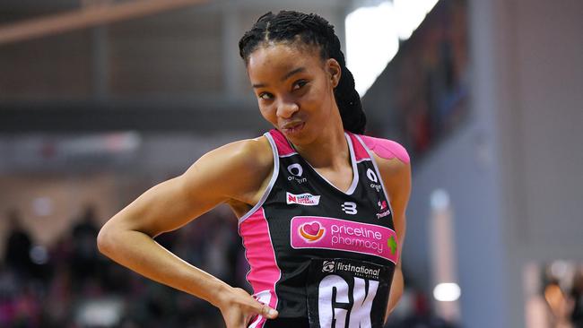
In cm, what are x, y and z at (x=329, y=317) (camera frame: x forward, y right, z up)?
(268, 11, -46)

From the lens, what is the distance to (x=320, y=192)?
2.81 m

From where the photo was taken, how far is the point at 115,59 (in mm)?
19750

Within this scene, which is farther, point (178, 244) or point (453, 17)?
point (178, 244)

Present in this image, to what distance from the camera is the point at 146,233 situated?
277cm

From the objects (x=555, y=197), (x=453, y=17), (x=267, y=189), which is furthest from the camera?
(x=453, y=17)

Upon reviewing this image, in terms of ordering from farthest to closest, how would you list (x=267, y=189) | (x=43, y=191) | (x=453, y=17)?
1. (x=43, y=191)
2. (x=453, y=17)
3. (x=267, y=189)

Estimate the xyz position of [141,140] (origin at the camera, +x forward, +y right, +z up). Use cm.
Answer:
(1969, -331, 52)

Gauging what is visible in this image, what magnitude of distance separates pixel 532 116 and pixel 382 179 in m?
8.66

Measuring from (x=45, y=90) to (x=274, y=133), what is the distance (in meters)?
17.7

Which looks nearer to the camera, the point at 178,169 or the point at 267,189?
the point at 267,189

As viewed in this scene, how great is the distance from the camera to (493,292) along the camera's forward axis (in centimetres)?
1166

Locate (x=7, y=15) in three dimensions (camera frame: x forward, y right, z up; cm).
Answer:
(1934, -614, 321)

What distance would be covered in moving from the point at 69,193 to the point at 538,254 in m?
12.7

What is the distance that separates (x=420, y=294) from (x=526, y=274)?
404 centimetres

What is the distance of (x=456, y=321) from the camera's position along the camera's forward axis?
14195 mm

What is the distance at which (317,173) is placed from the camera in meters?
2.84

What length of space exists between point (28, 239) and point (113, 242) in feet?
52.4

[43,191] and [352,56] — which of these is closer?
[352,56]

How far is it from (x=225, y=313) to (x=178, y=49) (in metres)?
17.5

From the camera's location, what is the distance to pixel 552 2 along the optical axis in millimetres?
11523

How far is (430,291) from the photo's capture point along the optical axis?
15.7 metres

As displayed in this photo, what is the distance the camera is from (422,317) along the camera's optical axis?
13.3 metres
